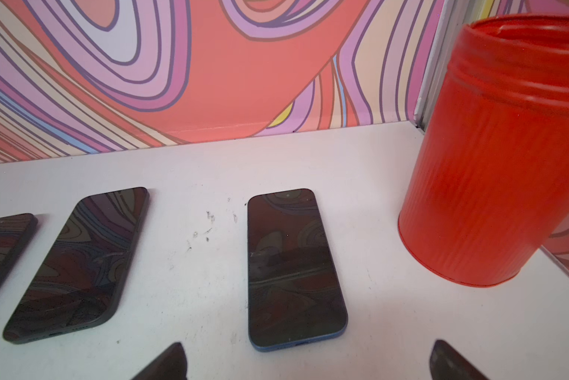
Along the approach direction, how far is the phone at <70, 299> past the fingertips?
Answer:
about 8.1 cm
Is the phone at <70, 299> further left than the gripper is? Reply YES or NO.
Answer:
YES
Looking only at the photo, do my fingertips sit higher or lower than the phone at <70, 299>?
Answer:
lower
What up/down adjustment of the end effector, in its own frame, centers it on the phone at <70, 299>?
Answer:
down by 5.5 cm
